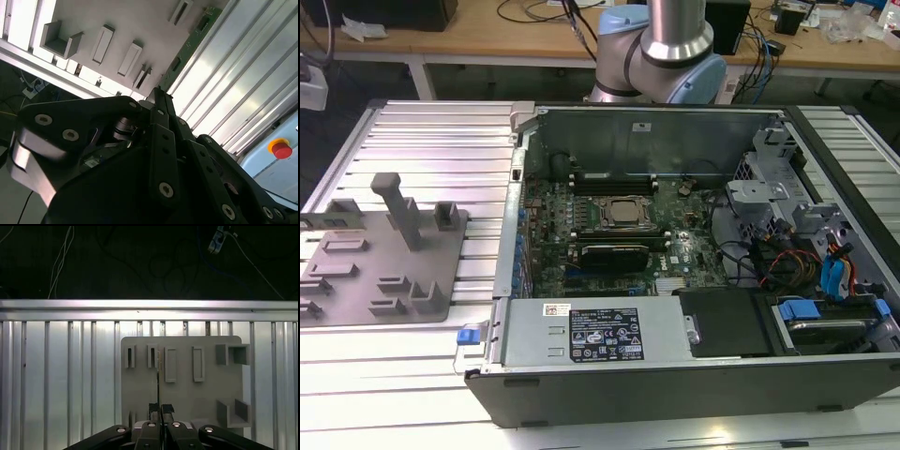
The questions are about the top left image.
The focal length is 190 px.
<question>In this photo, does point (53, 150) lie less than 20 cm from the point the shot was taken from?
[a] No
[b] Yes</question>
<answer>b</answer>
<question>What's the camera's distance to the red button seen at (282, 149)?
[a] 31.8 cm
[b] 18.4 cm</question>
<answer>a</answer>
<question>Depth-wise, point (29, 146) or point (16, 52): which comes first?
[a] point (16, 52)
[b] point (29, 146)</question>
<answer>b</answer>
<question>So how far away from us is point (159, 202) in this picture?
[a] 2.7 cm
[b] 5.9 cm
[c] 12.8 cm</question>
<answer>b</answer>
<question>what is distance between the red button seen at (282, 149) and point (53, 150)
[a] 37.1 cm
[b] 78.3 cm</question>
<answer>a</answer>
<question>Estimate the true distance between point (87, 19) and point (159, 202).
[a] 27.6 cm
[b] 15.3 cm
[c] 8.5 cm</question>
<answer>a</answer>
